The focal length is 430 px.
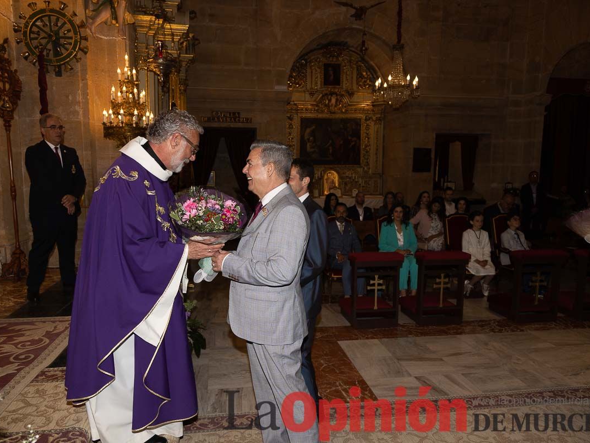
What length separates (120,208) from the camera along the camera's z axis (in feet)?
7.69

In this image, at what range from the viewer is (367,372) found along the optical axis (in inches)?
157

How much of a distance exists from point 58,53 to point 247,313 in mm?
6736

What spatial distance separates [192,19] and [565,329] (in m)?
11.4

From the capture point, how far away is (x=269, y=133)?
12787 millimetres

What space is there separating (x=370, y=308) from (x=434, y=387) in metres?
1.61

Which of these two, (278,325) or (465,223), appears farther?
(465,223)

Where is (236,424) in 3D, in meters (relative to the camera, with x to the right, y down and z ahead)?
(-0.43, 1.47, 3.09)

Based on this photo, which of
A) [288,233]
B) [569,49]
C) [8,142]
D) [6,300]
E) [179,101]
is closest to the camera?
[288,233]

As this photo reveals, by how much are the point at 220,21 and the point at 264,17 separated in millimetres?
1271

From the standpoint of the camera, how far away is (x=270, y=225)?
2179 millimetres

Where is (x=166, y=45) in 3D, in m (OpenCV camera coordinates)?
(-2.38, -3.25, 7.83)

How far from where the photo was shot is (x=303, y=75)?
14555 mm

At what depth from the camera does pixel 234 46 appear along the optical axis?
1246cm

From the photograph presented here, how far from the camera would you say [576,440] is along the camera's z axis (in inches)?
119

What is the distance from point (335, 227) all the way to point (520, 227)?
23.7 ft

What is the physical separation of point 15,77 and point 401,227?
21.2 feet

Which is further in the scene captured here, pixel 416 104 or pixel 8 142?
pixel 416 104

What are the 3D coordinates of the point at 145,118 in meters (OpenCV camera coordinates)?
(-2.21, -1.53, 6.28)

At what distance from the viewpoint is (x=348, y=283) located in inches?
236

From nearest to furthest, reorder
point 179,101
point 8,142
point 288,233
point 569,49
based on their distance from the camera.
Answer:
point 288,233 < point 8,142 < point 179,101 < point 569,49

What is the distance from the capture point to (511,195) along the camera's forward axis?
325 inches

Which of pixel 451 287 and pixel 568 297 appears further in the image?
pixel 451 287
